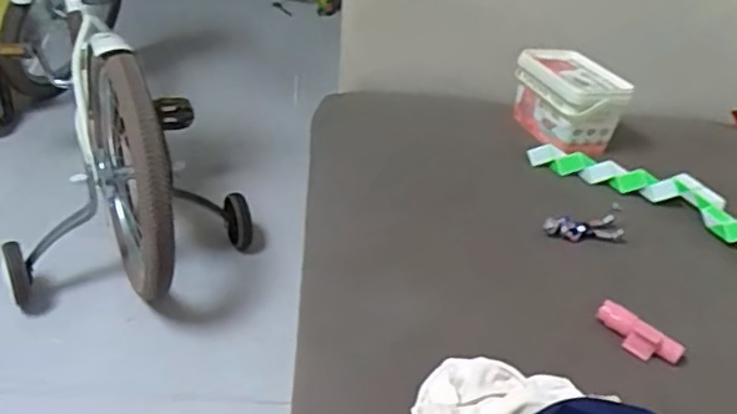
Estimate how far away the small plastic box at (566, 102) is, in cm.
107.9
